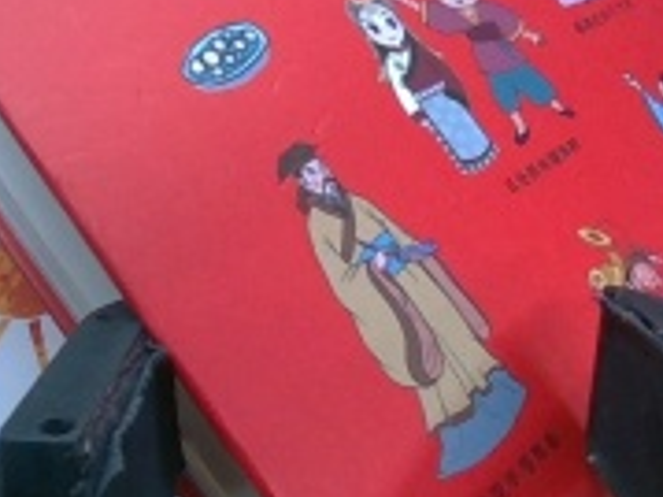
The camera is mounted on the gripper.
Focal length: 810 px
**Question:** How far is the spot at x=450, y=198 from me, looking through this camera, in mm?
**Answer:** 104 millimeters

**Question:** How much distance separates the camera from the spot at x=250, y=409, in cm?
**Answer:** 8 centimeters

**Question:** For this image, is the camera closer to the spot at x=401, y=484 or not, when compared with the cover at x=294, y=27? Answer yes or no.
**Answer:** Yes

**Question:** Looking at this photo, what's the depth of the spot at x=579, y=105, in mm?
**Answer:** 128 millimeters

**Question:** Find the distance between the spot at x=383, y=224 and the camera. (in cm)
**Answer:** 10 centimeters

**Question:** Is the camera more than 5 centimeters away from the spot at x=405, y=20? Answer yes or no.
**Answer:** Yes

